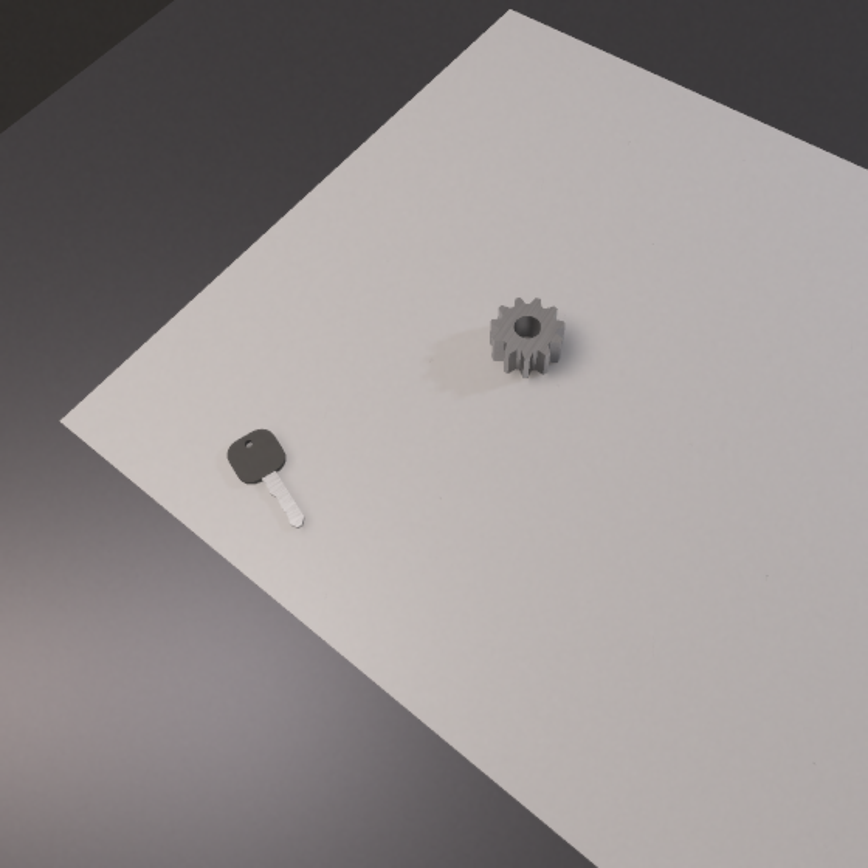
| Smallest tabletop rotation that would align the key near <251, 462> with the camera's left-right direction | 57 deg |
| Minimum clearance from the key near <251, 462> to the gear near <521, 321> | 11.6 cm |
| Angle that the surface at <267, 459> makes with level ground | 0 deg |
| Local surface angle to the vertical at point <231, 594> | 90 deg |
